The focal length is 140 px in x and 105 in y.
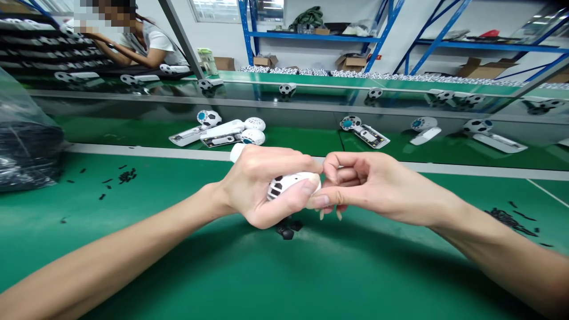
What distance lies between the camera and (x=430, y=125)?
1.496 ft

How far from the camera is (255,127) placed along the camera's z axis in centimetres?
40.8

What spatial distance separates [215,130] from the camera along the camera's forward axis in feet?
1.277

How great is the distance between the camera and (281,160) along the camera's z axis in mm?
110

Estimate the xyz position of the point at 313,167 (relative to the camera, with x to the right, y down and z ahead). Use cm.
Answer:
(2.2, 1.1, 12.4)

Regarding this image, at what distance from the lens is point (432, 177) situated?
321 millimetres

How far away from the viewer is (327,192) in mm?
123

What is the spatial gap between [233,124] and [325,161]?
1.124ft

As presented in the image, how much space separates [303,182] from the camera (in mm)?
105

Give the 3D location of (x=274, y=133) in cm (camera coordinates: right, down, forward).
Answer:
(-5.3, -11.5, 50.1)

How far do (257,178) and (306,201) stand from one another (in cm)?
4.3

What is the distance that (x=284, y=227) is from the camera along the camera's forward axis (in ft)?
0.748

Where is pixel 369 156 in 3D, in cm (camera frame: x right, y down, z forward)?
(7.7, -0.1, 13.2)

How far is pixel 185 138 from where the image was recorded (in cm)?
37.8

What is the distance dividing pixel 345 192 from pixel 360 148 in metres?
0.400
